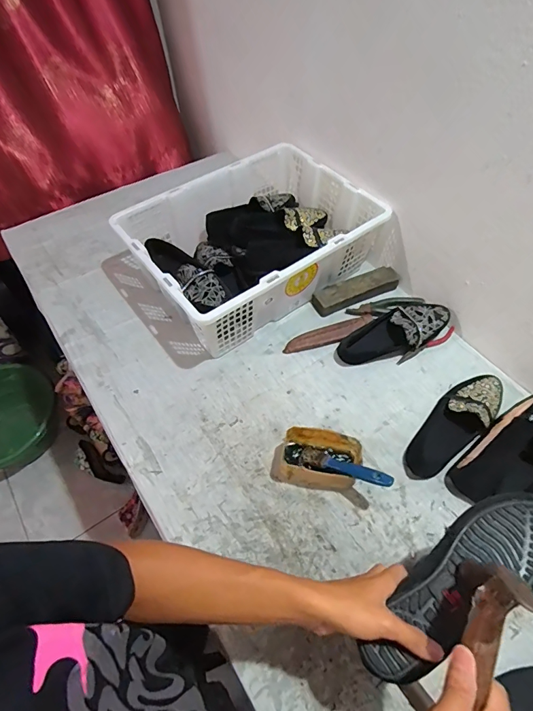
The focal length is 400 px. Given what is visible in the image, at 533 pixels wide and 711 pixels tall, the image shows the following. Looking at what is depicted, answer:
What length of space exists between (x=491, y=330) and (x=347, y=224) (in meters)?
0.384

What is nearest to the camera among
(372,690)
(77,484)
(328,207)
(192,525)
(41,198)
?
(372,690)

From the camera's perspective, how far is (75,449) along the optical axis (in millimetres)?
1499

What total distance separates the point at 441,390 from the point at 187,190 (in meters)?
0.674

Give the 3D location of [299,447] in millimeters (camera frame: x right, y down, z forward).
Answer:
(57, 160, 698)

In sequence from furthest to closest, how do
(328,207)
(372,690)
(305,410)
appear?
(328,207), (305,410), (372,690)

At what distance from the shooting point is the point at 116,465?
1.409m

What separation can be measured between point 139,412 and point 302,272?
41.0 centimetres

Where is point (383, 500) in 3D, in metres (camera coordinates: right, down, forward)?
(0.192, 0.238, 0.657)

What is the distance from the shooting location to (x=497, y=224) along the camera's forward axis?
0.661 m

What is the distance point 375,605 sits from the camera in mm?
392

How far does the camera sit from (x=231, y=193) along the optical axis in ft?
3.102

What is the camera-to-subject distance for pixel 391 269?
911mm

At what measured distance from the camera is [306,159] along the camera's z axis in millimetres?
946

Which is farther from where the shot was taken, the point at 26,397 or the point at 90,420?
the point at 26,397

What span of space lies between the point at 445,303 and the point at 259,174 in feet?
1.741

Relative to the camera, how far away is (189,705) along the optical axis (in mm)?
383

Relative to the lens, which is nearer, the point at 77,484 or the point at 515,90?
the point at 515,90

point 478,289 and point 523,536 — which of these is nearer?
point 523,536

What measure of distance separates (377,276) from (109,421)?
0.631 m

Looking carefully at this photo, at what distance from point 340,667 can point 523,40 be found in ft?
2.791

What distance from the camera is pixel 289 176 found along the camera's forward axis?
1.004 meters

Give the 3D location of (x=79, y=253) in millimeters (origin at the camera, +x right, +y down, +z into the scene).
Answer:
(-479, -263, 1028)
